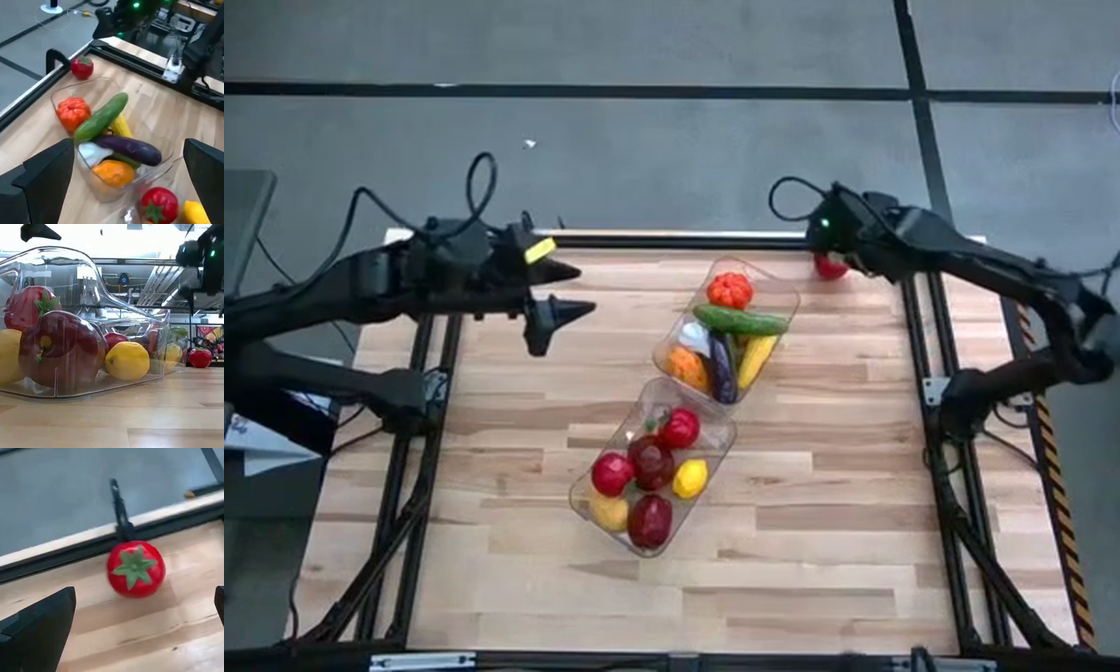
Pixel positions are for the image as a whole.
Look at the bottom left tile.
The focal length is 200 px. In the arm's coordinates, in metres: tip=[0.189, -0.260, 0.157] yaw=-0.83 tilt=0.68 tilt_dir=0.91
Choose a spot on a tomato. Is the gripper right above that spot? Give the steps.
Tomato: at (136, 569)
Going straight down, the gripper lands at: (154, 613)
Error right in the picture ≈ -0.017 m
Error up in the picture ≈ 0.044 m
Picture right, in the arm's axes = (cos(yaw), sin(yaw)) = (cos(-0.83), sin(-0.83)) = (0.675, -0.738)
Picture up, in the arm's axes = (-sin(yaw), cos(yaw)) = (0.738, 0.675)
Move = error right × picture right + error up × picture up = -0.017 × (0.675, -0.738) + 0.044 × (0.738, 0.675) = (0.021, 0.042) m
Target = tip + move = (0.189, -0.260) + (0.021, 0.042) = (0.210, -0.218) m
Length of the move = √(0.021² + 0.042²) = 0.047 m
Lined up (within 0.02 m)? 0.047 ≥ 0.02, so no
